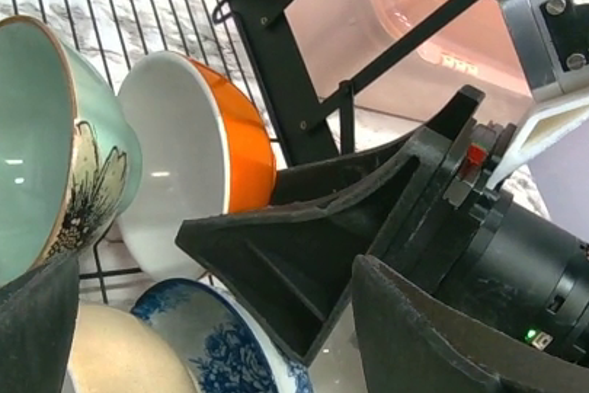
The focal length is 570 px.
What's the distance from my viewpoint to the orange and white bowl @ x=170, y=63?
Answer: 28.0 centimetres.
